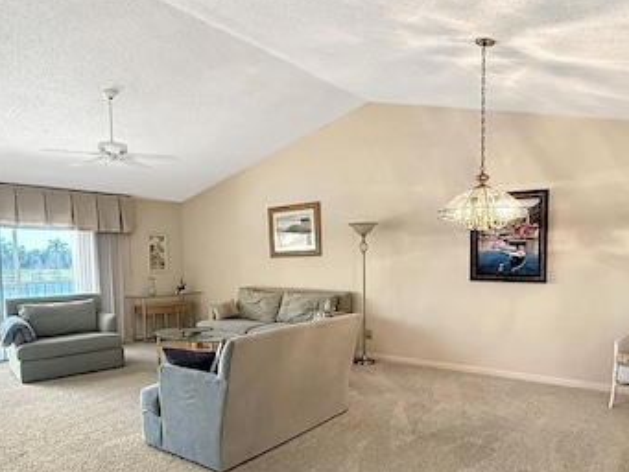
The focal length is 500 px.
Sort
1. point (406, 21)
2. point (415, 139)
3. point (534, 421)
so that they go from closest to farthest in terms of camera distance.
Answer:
point (406, 21) < point (534, 421) < point (415, 139)

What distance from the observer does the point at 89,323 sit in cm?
613

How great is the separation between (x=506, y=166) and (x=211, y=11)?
341 centimetres

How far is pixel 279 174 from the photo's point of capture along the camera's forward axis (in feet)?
23.8

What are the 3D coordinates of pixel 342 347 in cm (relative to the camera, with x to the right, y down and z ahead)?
(22, 91, 390)

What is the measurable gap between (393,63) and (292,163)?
329 cm

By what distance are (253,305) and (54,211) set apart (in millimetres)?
3017

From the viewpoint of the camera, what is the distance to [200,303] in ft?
27.3

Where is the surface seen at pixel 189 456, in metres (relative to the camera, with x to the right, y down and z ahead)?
(-0.83, 1.47, 3.17)

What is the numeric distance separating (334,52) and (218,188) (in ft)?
14.9

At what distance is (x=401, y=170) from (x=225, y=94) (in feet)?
7.30

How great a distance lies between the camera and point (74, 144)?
18.3 feet

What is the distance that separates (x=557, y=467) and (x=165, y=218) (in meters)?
6.93

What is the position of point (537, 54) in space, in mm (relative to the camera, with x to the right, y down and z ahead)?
(1411, -1128, 3251)

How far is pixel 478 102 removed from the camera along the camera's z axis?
5.04 metres

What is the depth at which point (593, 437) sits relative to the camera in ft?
11.4

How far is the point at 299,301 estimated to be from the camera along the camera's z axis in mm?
6449

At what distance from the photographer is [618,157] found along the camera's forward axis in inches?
185

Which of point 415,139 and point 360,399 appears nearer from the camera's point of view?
point 360,399

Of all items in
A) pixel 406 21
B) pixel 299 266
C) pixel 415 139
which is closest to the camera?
pixel 406 21

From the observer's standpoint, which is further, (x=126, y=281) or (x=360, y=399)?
(x=126, y=281)

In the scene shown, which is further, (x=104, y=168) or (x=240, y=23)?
(x=104, y=168)

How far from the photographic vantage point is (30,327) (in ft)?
18.0
